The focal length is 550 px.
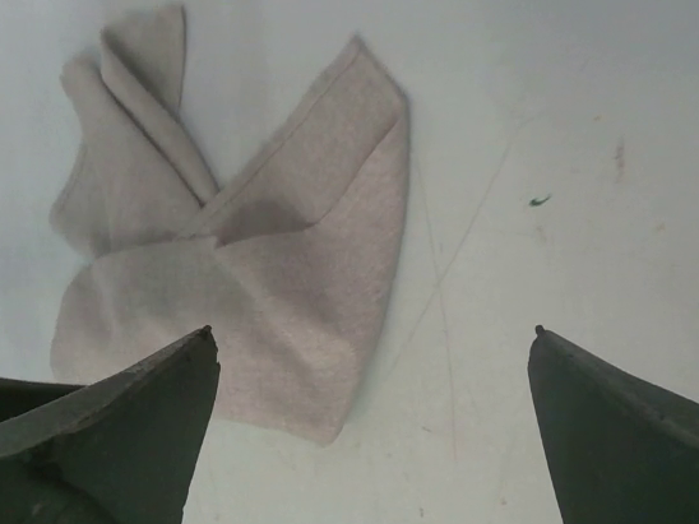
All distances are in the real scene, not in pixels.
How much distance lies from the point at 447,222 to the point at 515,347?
0.275 feet

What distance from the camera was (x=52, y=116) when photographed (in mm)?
526

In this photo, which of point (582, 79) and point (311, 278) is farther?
point (311, 278)

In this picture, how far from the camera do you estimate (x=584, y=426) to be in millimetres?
106

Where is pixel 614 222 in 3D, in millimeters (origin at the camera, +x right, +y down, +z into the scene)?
(138, -21, 280)

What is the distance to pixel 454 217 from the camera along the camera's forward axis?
32.6 centimetres

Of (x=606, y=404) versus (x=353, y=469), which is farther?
(x=353, y=469)

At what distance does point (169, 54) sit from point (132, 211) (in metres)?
0.13

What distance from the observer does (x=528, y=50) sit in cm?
29.7

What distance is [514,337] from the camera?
313mm

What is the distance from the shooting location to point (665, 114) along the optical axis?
26.4 centimetres

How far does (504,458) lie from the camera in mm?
322

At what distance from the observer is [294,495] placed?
0.41m

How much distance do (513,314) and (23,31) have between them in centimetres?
52.5

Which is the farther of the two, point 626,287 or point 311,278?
point 311,278

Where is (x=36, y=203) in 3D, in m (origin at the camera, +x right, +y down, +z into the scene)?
(-0.306, -0.057, 0.552)

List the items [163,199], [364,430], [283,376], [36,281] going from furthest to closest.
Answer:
[36,281] > [163,199] > [283,376] > [364,430]

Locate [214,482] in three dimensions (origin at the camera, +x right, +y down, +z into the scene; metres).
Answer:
(-0.111, 0.184, 0.456)

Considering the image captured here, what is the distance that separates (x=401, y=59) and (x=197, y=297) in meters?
0.24

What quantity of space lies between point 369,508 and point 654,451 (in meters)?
0.33

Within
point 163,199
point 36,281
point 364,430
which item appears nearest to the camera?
point 364,430

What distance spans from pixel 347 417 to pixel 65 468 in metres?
0.32

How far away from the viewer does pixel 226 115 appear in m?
0.41
